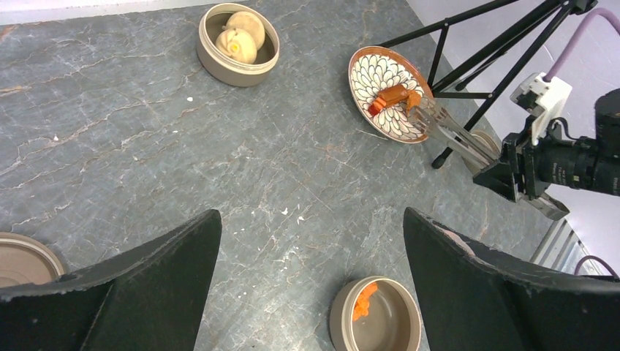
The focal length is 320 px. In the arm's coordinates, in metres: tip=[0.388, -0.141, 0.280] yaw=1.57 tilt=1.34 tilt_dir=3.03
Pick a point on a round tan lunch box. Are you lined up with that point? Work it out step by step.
Round tan lunch box: pixel (380, 330)
Spot straight below the gripper: (219, 280)
Gap right in the image ≈ 0.225 m
Gap up in the image ≈ -0.057 m
Image right, in the arm's axes = (cos(yaw), sin(yaw)) = (cos(1.57), sin(1.57)) = (0.001, 1.000)
Image up, in the arm's axes = (-sin(yaw), cos(yaw)) = (-1.000, 0.001)
Move = gap right × image right + gap up × image up = 0.225 × (0.001, 1.000) + (-0.057) × (-1.000, 0.001) = (0.057, 0.225) m
Goal = tip + move = (0.388, -0.141) + (0.057, 0.225) = (0.445, 0.084) m
Distance to move = √(0.057² + 0.225²) = 0.232 m
Lined up (within 0.02 m)? 0.232 ≥ 0.02, so no
